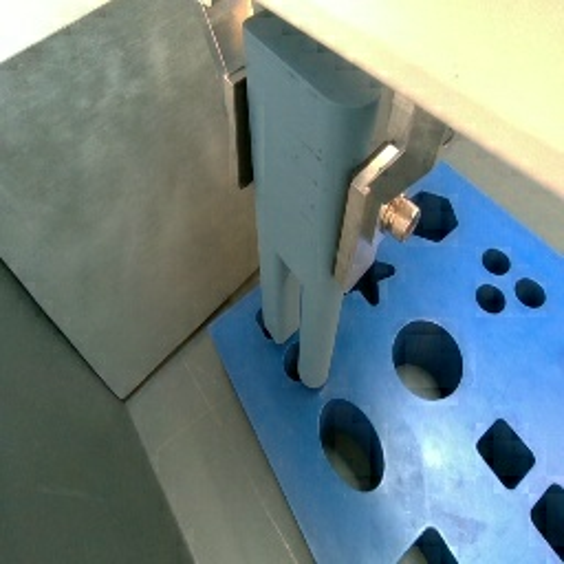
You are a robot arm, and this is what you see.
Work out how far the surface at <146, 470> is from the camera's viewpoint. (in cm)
I'd estimate 25.8 cm.
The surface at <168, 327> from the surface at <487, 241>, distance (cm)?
Looks like 26.2 cm.
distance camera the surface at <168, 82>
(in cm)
It's roughly 29.5 cm from the lens.
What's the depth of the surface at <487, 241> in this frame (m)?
Looks like 0.258 m.
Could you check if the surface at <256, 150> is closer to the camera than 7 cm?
No
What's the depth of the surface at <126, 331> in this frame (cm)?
It's 28.8 cm away.
